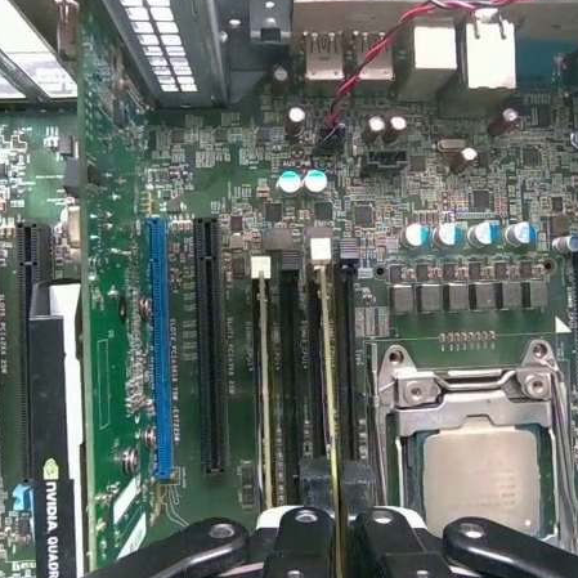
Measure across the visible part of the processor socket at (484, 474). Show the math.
Physical size: about 4.3 cm
Edge pixels: (423, 477), (539, 472)
Size in pixels = sqrt((539 - 423)^2 + (477 - 472)^2) = 116 px
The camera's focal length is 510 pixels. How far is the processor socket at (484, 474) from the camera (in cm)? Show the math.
Depth = focal length * physical size / size in pixels = 510 * 4.3 / 116 = 18.9 cm
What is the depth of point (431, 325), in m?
0.192
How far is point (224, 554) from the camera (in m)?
0.098
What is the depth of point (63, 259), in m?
0.184
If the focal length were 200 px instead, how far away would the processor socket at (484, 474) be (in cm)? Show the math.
Depth = focal length * physical size / size in pixels = 200 * 4.3 / 116 = 7.4 cm
